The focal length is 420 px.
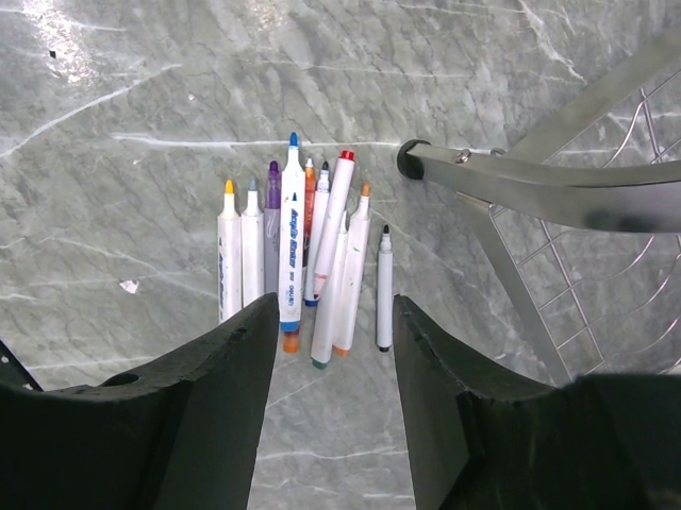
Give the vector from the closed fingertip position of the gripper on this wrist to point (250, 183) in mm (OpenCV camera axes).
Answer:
(-48, -56, 77)

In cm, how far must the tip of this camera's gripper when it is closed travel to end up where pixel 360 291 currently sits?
12.3

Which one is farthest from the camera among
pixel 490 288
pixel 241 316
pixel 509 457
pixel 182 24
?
pixel 490 288

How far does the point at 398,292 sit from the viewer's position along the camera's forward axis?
280 millimetres

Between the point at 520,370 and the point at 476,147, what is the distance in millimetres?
185

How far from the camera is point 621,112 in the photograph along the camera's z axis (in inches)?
11.01

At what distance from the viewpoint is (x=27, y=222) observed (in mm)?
210

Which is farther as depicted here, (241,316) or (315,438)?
(315,438)

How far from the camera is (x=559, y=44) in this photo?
25.3 cm

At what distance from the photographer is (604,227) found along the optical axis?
12.9cm

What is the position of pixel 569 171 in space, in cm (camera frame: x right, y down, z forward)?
(7.1, -2.6, 13.4)

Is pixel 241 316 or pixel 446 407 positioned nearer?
pixel 446 407

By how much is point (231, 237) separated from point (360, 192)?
0.260 feet

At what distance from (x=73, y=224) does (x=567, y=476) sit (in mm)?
244

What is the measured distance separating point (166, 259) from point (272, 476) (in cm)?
18.0

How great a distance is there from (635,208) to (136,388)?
13.0cm

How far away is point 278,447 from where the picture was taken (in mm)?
296

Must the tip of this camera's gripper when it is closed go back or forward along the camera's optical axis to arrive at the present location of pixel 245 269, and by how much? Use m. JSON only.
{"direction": "forward", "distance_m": 0.090}

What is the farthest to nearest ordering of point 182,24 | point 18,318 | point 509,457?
1. point 18,318
2. point 182,24
3. point 509,457

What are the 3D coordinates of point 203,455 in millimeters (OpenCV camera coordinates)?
(-27, 38, 77)

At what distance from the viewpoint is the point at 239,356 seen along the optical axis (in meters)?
0.099

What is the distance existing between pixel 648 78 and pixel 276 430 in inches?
11.59

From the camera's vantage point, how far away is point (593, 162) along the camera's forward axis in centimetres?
28.7

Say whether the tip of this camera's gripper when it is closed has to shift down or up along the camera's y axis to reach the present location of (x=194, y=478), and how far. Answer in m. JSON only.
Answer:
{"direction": "down", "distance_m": 0.022}

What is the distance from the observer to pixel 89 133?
20.4 cm

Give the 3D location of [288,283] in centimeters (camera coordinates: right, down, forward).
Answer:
(-3.4, 1.7, 23.7)

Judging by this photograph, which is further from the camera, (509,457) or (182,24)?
(182,24)
